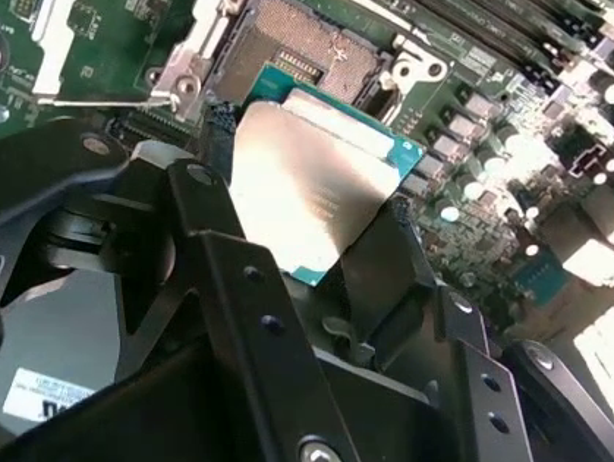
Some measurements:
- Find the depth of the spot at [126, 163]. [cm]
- Maybe 10.4 centimetres.
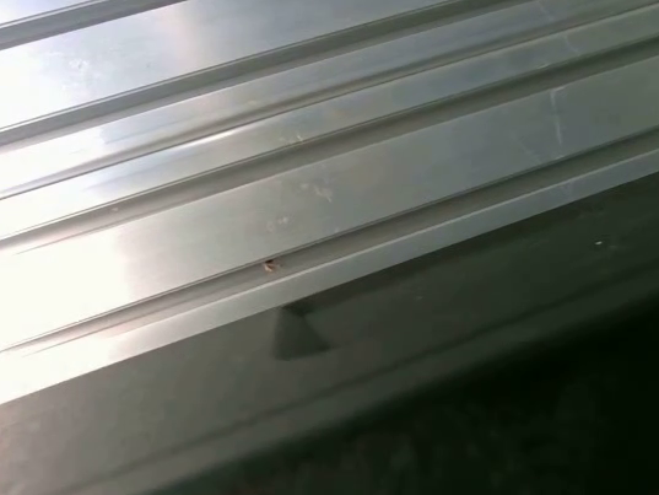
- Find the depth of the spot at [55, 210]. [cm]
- Maybe 18.8 centimetres.
